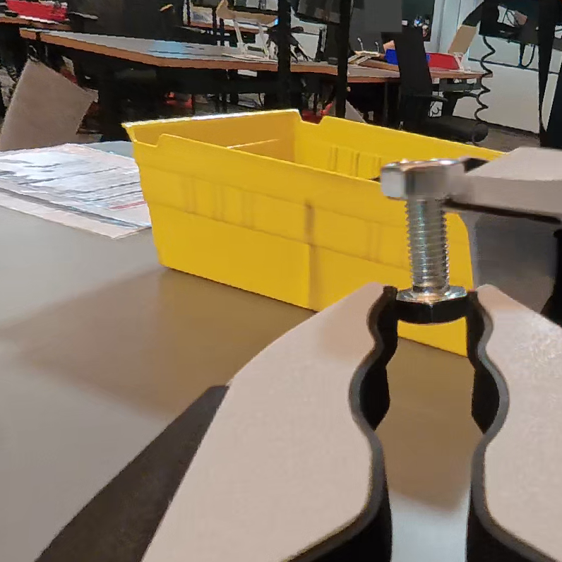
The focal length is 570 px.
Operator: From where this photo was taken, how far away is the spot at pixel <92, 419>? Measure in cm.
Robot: 30
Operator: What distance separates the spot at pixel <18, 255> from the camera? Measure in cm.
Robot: 49
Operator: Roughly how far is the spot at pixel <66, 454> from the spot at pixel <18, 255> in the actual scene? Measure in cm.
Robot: 25
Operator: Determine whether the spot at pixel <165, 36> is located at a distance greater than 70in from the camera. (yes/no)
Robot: Yes
